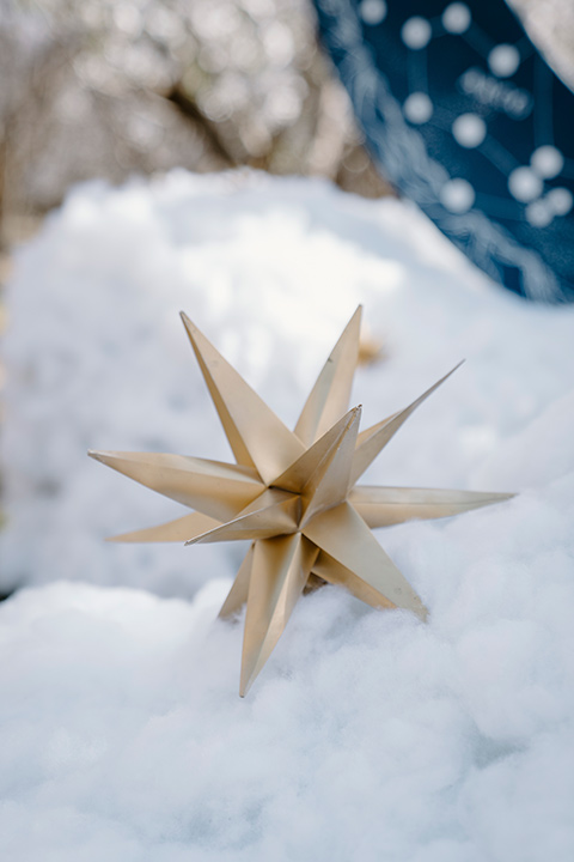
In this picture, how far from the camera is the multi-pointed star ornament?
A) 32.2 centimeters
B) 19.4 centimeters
A
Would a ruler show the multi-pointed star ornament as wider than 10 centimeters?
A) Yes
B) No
A
